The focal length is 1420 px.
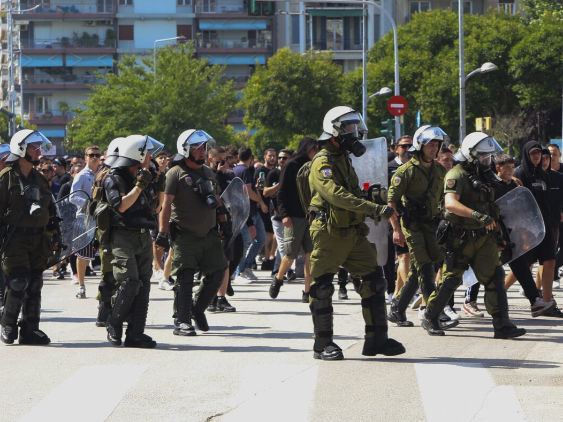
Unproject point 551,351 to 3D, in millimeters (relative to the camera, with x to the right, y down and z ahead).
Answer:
(2154, 1118, 11505)

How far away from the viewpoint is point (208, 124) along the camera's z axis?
246 ft

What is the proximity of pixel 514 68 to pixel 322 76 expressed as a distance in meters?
12.3

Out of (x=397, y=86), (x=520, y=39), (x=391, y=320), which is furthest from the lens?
(x=520, y=39)

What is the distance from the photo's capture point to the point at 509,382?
31.7ft

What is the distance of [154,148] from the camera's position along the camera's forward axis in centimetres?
1378

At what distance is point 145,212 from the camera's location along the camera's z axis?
11900 millimetres

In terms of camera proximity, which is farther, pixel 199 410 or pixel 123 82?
pixel 123 82

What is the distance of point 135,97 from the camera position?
7360 centimetres

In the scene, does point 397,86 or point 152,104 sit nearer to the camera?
point 397,86

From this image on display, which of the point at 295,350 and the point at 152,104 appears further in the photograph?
the point at 152,104

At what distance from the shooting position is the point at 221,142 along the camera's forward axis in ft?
249

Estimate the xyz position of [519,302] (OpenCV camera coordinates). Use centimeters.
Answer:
(259, 99, 1566)

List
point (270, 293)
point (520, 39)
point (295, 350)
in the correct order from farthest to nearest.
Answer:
point (520, 39) → point (270, 293) → point (295, 350)

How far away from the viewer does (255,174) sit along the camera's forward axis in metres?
19.5

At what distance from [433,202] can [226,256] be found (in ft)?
7.98

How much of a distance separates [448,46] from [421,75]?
6.35ft

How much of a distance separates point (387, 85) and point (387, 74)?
58 cm

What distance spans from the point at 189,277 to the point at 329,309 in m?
2.35

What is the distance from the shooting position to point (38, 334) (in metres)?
12.1

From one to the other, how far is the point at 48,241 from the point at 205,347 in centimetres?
161

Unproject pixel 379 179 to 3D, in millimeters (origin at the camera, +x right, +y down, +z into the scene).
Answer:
(974, -310, 14180)

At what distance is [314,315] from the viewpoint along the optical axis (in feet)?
35.5
